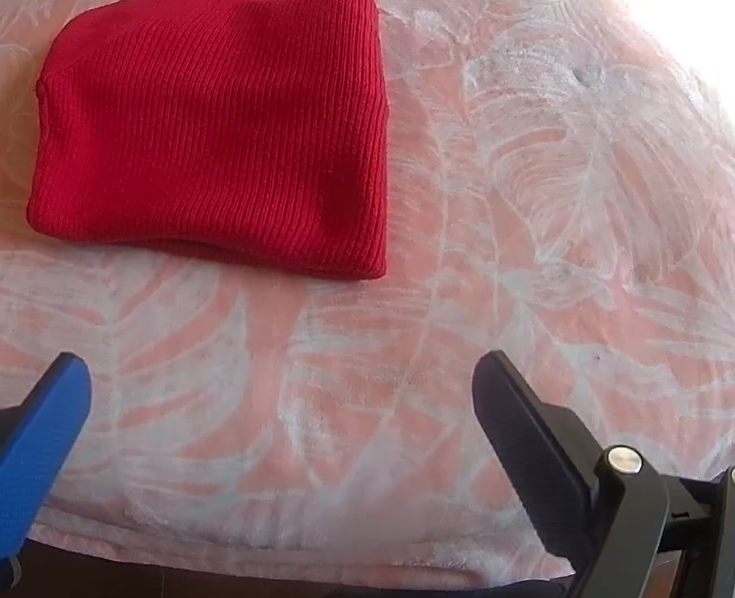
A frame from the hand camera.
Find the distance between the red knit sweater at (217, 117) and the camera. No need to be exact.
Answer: 26 cm.
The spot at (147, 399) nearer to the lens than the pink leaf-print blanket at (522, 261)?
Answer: Yes.
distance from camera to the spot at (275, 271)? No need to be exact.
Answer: 27 cm.
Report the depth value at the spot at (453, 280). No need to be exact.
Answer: 28 cm.
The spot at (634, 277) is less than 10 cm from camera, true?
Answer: No.
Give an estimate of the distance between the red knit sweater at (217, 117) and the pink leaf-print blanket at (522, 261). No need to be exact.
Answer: 20 cm.
